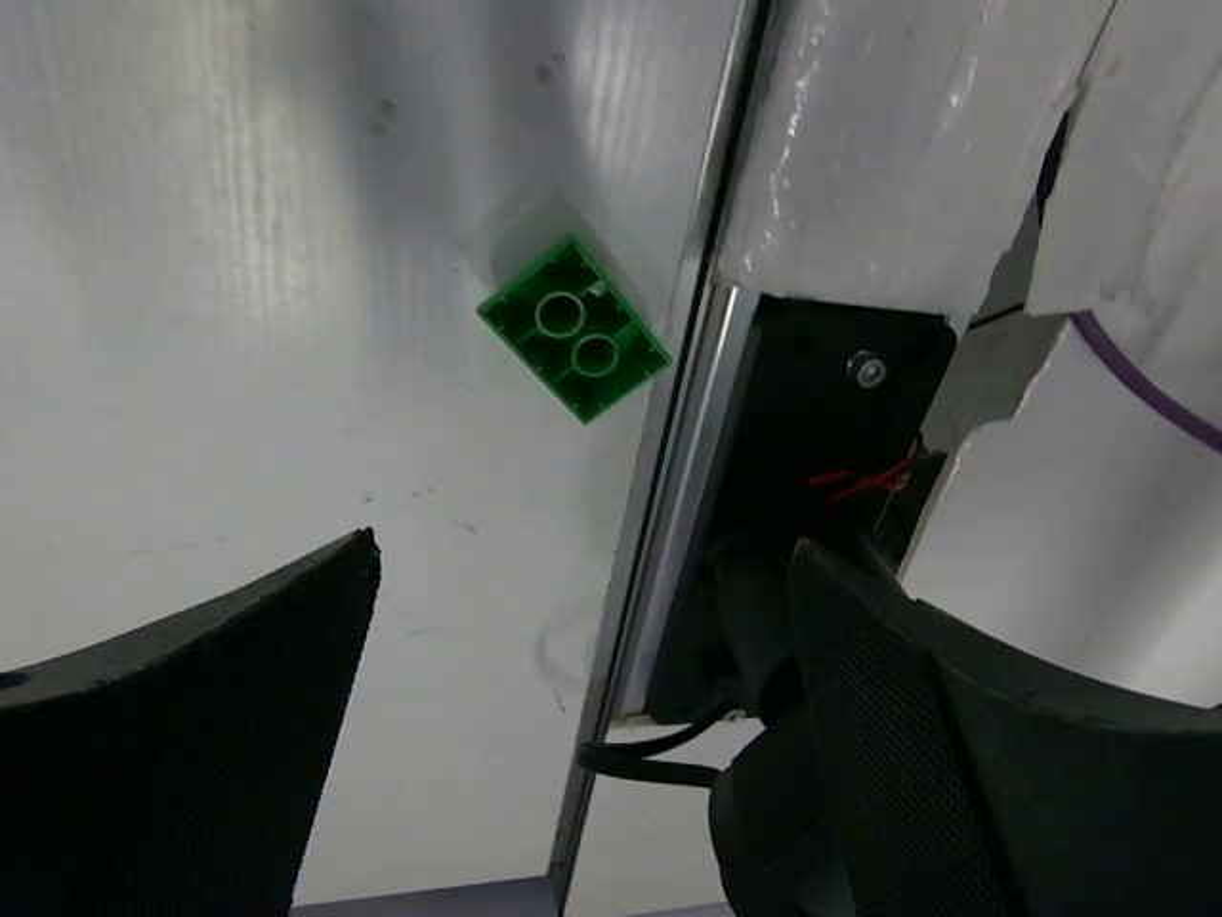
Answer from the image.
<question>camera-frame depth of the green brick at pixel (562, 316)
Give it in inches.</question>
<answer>It's about 7.8 in away.</answer>
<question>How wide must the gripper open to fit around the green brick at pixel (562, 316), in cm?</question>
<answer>Around 3.1 cm, I'd say.</answer>
